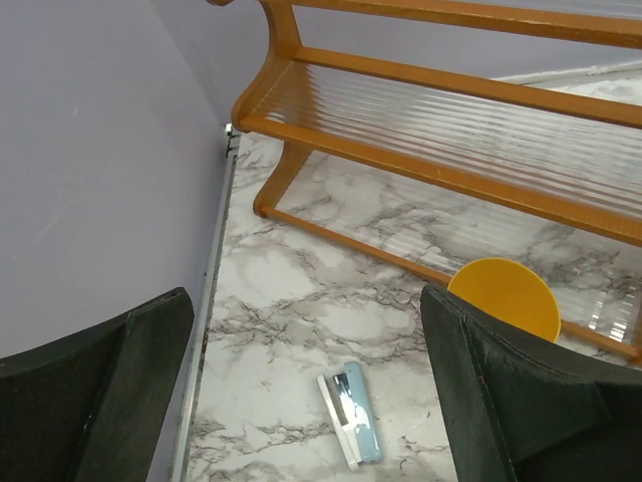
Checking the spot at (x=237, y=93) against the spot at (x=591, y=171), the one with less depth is the spot at (x=591, y=171).
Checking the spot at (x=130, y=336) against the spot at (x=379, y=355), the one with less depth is the spot at (x=130, y=336).
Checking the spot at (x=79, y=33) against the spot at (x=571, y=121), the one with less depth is the spot at (x=79, y=33).
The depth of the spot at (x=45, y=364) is 7.6 centimetres.
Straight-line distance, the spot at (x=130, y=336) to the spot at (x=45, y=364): 2.6 centimetres.
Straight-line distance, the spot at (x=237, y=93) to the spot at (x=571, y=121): 52.0 centimetres.
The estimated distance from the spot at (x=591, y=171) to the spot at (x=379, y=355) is 36.9 centimetres.
